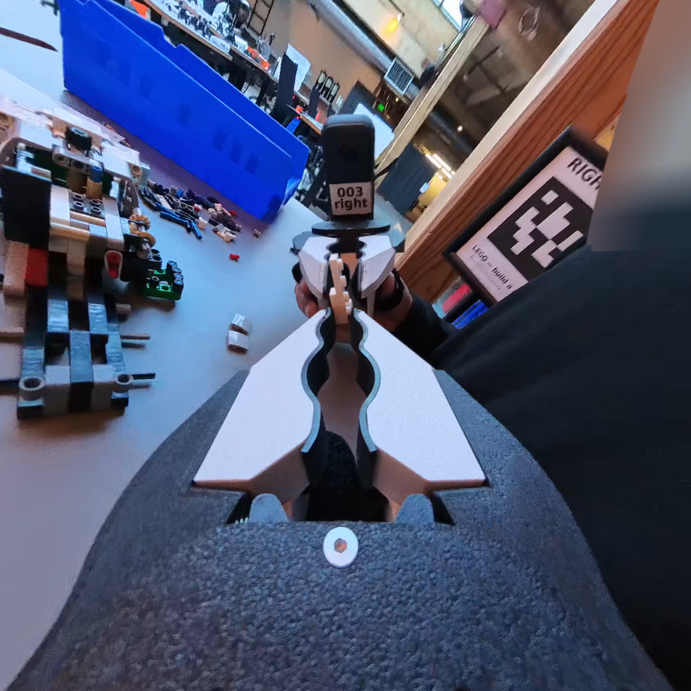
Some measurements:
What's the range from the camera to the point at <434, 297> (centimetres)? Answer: Roughly 89.3 centimetres.
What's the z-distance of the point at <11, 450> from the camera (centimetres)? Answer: Roughly 12.4 centimetres.
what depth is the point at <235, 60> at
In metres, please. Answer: Roughly 3.235 metres.
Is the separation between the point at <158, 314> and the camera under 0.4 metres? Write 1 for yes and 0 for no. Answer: 1
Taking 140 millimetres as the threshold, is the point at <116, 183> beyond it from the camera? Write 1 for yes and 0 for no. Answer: 1
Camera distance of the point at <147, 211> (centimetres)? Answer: Roughly 29.3 centimetres.
